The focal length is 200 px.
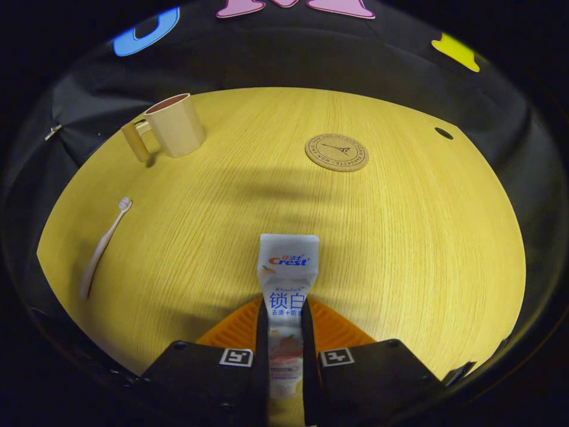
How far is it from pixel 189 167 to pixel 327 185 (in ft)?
0.649

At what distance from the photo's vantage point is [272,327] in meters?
0.109

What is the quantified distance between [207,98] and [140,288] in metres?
0.584

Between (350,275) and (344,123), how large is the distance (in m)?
0.306

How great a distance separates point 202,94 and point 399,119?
0.598 metres

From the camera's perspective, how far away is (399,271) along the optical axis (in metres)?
0.153

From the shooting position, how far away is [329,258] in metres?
0.167

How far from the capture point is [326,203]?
20.4cm

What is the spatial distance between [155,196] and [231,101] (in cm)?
36.1

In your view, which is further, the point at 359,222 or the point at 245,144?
the point at 245,144

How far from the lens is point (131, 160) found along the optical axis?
288mm

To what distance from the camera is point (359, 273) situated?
0.156 m

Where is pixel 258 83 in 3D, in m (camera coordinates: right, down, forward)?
(-0.072, -0.446, 0.443)

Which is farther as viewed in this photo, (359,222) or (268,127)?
(268,127)

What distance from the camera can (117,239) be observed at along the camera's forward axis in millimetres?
179

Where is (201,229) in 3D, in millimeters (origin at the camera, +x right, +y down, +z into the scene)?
(-88, 19, 188)

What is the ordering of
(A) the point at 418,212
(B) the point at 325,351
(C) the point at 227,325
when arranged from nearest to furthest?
(B) the point at 325,351
(C) the point at 227,325
(A) the point at 418,212

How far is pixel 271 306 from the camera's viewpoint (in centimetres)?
11.8

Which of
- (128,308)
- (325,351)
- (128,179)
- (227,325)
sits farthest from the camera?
(128,179)

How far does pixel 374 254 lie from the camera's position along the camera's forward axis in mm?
166

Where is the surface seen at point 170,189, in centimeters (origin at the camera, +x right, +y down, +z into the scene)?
(-15.4, -3.8, 22.5)

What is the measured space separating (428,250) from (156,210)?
33.1 centimetres

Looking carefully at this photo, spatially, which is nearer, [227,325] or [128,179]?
[227,325]
